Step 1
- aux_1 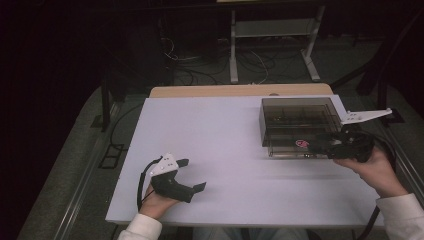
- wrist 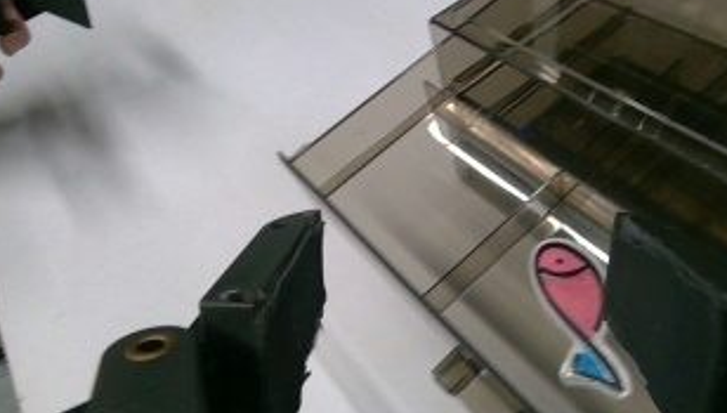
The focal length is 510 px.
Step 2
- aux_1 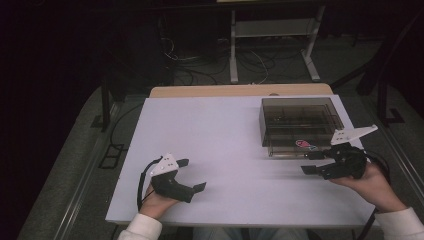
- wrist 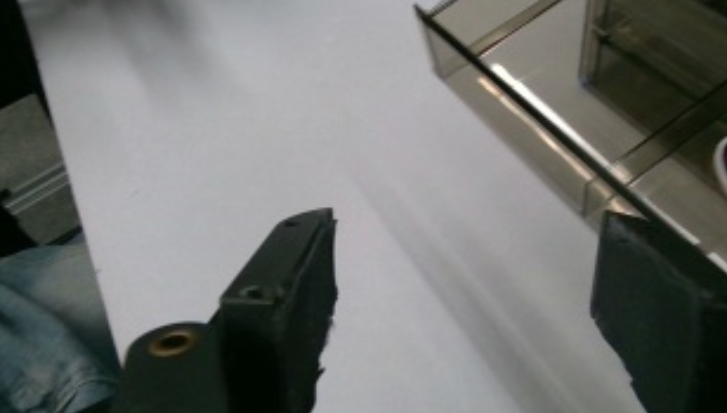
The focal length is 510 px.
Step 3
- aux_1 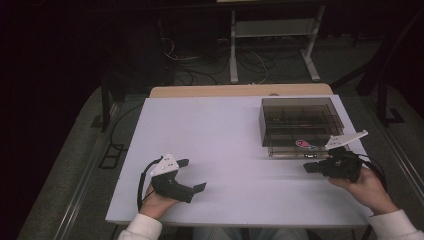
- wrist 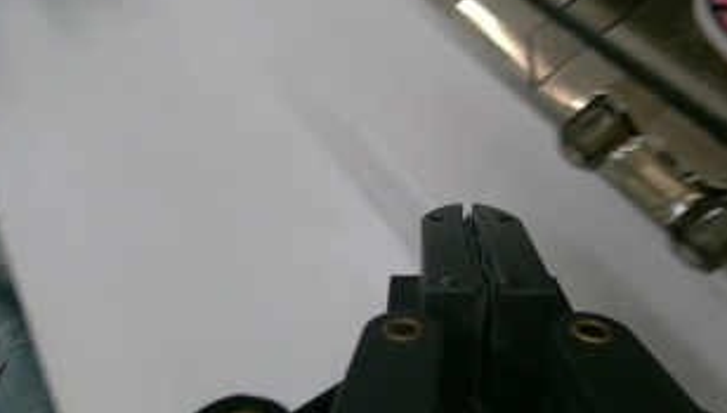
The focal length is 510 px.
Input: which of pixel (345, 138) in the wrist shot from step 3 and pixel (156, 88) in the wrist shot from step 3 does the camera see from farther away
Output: Pixel (156, 88) in the wrist shot from step 3 lies farther out.
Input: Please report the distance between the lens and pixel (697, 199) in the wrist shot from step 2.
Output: It's roughly 7.8 inches from the lens.
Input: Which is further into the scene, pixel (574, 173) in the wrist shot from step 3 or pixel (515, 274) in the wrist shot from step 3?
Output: My answer is pixel (574, 173) in the wrist shot from step 3.
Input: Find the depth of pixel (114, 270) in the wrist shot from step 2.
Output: It's roughly 10.6 inches from the lens.
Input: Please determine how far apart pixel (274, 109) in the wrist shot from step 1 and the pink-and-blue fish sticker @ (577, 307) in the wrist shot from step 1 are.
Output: Roughly 10.7 inches in a straight line.
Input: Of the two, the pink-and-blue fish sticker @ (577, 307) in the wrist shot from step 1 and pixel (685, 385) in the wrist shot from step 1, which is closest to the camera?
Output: Pixel (685, 385) in the wrist shot from step 1, by the look of it.
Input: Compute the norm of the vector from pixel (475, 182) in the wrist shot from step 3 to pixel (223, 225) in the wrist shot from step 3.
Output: roughly 3.9 inches
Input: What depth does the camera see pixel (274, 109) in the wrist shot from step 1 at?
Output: Roughly 14.5 inches from the viewpoint.
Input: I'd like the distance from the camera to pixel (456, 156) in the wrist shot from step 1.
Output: It's roughly 10.8 inches from the lens.
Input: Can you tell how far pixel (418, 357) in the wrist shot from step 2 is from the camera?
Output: Roughly 7.9 inches.
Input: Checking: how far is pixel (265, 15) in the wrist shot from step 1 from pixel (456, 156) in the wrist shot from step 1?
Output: I'd say 10.1 inches.
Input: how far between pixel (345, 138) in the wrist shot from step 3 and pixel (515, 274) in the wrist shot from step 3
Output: I get 5.3 inches.
